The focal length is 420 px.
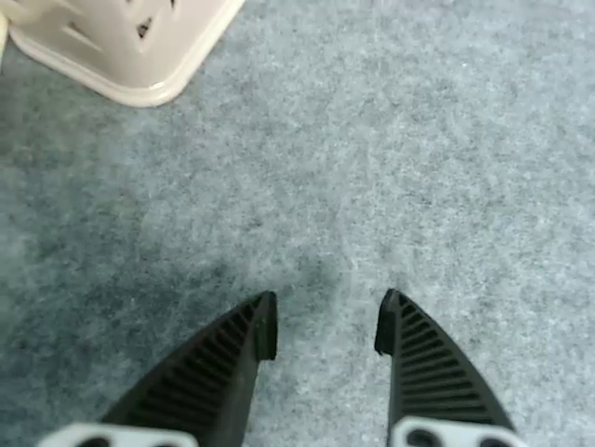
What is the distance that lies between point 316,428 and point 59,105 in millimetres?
145

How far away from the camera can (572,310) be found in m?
0.16

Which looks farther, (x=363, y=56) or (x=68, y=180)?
(x=363, y=56)

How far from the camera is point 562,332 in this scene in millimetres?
157

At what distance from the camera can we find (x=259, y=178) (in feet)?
0.51

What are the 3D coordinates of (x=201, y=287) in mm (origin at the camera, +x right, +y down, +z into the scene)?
(-36, 22, 143)

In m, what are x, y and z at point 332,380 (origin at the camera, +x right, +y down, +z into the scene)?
(0.008, 0.053, 0.141)

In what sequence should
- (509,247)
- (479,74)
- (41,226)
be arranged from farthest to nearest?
(479,74)
(509,247)
(41,226)

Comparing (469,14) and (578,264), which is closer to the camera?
(578,264)

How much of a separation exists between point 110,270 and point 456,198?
5.10 inches

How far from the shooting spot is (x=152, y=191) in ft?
0.49

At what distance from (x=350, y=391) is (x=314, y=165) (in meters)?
0.08

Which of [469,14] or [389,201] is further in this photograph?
[469,14]

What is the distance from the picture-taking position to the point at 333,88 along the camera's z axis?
0.562 ft

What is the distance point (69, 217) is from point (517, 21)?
0.678 ft

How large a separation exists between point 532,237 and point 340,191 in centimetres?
7.8

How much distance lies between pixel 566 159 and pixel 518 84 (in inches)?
1.53

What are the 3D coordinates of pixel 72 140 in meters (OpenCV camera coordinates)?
(-0.084, -0.030, 0.150)

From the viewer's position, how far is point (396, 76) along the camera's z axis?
0.581 ft

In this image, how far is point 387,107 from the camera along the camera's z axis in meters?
0.17

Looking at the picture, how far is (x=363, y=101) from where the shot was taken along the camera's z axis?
6.76 inches

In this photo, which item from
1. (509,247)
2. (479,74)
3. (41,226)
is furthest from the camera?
(479,74)

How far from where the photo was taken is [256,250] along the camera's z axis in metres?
0.15
